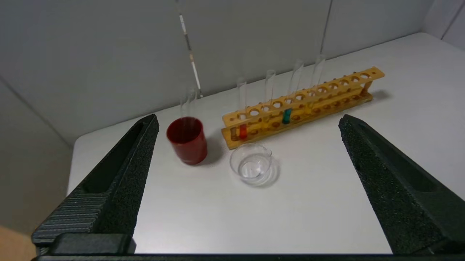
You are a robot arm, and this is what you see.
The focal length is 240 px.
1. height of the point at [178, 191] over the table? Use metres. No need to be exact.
0.00
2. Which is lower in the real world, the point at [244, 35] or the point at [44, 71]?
point at [244, 35]
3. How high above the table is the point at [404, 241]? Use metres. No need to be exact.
0.37
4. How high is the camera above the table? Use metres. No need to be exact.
0.46
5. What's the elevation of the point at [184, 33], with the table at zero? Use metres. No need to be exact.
0.19
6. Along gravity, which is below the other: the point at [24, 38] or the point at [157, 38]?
point at [157, 38]
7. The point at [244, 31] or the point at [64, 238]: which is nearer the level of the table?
point at [244, 31]
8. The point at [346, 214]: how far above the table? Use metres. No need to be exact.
0.00
